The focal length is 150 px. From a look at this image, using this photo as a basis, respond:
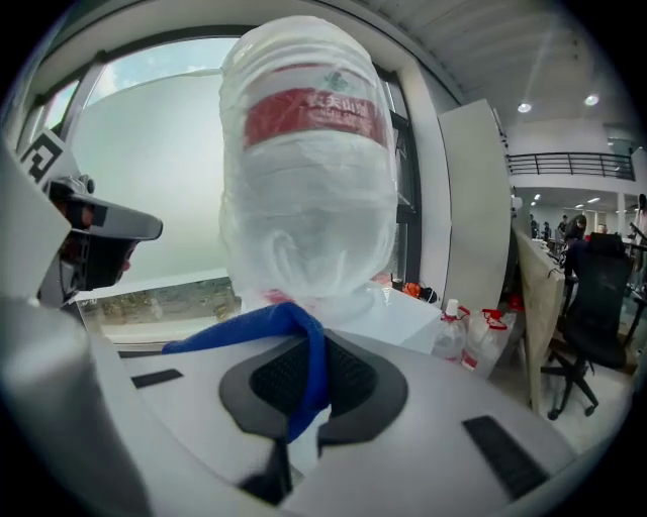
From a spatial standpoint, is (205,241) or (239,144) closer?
(239,144)

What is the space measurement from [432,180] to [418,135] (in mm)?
432

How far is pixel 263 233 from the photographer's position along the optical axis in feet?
0.471

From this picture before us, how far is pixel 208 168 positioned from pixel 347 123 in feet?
2.577

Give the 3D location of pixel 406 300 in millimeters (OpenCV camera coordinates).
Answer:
(153, 81, 252)

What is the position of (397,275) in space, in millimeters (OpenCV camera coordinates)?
(726, 186, 1384)

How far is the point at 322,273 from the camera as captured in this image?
15.5 cm

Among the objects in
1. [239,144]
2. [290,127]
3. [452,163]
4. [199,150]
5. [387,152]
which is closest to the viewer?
[290,127]

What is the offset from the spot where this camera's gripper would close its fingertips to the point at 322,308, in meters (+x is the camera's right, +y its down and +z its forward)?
(0.007, 0.018, 0.092)

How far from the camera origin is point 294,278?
0.155 m

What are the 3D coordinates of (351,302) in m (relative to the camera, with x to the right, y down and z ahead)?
(0.042, 0.069, 0.217)

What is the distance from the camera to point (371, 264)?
0.579 ft

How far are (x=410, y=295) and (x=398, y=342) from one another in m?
1.047

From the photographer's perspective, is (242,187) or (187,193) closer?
(242,187)

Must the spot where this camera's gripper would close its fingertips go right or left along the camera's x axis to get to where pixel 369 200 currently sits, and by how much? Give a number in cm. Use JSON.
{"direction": "right", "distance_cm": 5.3}

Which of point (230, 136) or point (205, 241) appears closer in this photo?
point (230, 136)

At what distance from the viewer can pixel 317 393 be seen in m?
0.090

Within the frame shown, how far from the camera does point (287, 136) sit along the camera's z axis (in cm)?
11.5

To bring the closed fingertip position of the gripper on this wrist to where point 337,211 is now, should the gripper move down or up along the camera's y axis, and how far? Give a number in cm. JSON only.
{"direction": "up", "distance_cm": 9.3}

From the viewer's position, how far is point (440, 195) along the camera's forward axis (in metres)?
0.953

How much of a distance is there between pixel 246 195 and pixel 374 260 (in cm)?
15.7

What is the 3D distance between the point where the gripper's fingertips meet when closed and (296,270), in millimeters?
64

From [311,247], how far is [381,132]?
0.159 metres

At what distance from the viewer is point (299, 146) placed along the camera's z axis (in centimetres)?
11.8

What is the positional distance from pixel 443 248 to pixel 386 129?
119.9 cm

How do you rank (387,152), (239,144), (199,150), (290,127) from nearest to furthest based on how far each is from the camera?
(290,127) → (239,144) → (387,152) → (199,150)

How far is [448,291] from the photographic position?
0.975 metres
